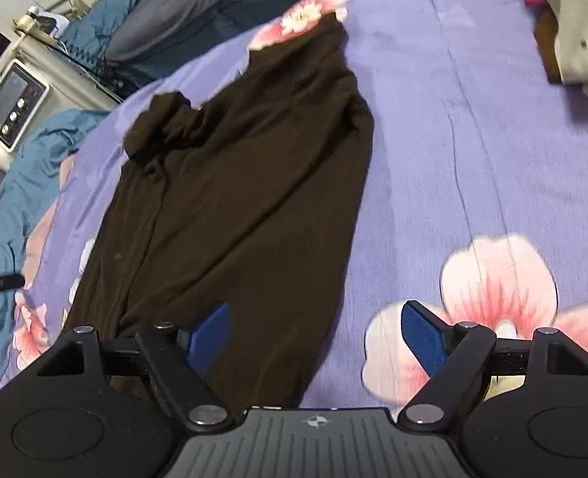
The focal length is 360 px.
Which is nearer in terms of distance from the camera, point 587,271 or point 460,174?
point 587,271

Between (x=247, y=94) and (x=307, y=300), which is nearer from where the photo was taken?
(x=307, y=300)

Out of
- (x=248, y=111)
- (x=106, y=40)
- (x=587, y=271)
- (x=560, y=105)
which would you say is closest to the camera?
(x=587, y=271)

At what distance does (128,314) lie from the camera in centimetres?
34.1

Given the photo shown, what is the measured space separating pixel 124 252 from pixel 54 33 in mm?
1744

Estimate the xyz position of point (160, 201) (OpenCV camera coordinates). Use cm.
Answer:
(-15.0, -4.0, 39.3)

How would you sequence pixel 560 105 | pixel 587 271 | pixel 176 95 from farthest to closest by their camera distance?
pixel 176 95, pixel 560 105, pixel 587 271

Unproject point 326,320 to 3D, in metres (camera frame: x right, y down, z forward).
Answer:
(0.020, 0.050, 0.223)

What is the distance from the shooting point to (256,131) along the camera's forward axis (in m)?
0.342

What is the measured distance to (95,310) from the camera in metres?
0.388

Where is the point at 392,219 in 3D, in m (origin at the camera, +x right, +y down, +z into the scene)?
(0.064, -0.012, 0.233)

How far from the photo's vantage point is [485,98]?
22.4 cm

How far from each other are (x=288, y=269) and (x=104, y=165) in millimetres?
460

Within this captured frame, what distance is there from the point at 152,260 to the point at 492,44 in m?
0.369

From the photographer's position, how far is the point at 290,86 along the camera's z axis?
1.103 ft

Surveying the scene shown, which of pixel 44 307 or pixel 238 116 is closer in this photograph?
pixel 238 116

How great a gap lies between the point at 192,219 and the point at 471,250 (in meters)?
0.250

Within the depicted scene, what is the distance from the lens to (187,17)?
3.042 ft

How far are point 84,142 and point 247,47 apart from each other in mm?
433

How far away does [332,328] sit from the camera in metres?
0.223

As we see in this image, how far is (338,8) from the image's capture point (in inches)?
14.94

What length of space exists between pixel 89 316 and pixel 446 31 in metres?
0.487

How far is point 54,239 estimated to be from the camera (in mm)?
590
